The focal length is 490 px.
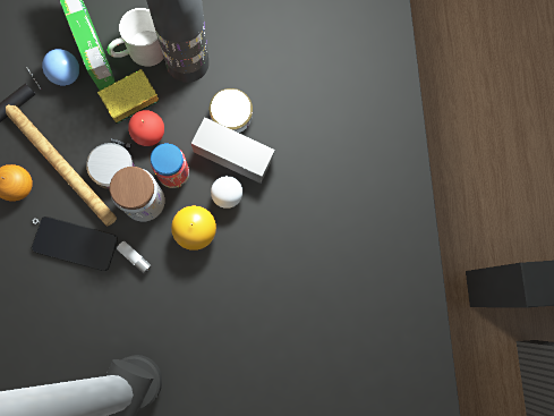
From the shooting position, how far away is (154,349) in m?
0.903

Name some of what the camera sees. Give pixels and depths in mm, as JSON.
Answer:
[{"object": "ball", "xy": [60, 67], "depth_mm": 931}, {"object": "block", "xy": [232, 150], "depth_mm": 933}, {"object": "hammer", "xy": [45, 147], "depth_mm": 936}, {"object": "can", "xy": [107, 162], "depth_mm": 930}]

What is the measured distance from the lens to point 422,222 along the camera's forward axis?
99.0cm

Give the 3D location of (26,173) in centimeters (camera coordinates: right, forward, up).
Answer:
(-46.5, 90.8, 6.3)

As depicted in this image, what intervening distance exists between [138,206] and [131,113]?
0.239m

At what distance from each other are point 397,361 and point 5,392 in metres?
0.683

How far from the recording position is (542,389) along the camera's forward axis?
1.725 meters

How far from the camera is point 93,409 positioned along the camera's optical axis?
24.55 inches

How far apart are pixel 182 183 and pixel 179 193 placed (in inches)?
0.99

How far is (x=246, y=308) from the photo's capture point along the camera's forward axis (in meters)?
0.930

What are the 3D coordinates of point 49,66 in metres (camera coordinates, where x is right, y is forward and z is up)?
(-0.427, 0.929, 0.265)

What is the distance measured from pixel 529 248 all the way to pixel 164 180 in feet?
5.274

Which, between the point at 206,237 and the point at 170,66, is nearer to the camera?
the point at 206,237

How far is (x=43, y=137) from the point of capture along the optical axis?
946mm

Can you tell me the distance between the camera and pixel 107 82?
3.138 ft

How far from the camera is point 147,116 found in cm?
92.8
